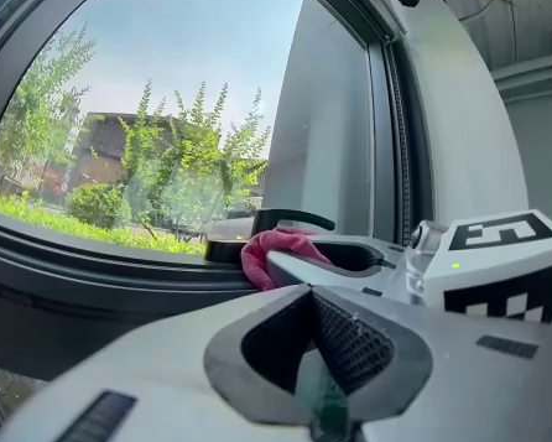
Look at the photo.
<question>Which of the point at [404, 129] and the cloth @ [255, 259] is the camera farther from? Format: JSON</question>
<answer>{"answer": "point at [404, 129]"}</answer>
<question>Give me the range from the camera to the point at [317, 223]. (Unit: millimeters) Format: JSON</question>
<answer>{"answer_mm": 255}</answer>
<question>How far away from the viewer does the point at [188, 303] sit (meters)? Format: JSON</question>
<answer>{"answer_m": 0.122}</answer>
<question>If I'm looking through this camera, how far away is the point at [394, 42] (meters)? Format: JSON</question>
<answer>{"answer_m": 0.390}</answer>
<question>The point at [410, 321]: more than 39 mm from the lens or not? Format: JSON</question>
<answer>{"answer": true}</answer>
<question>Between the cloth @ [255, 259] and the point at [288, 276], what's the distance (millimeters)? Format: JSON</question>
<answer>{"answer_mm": 44}</answer>
